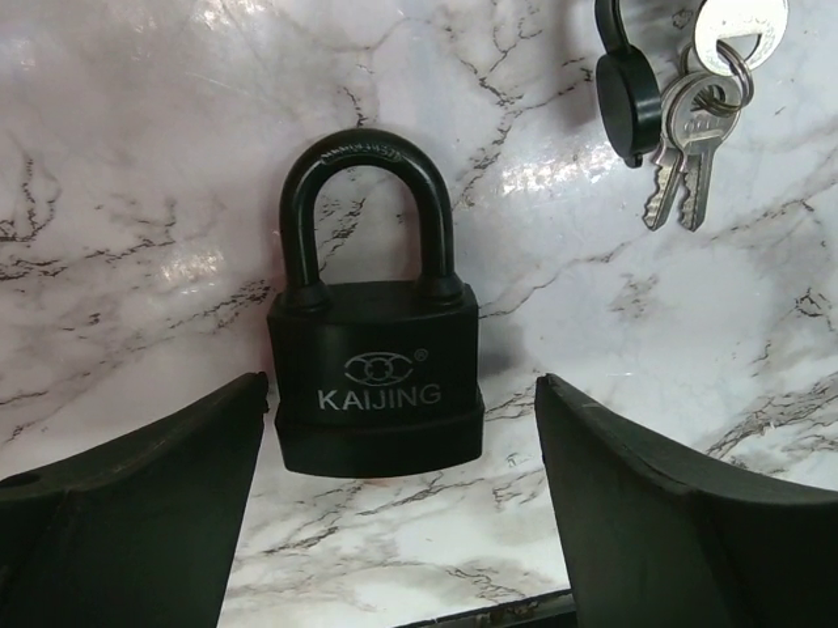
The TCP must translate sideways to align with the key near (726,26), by three inches to the right.
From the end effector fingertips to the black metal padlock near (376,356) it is one inch.
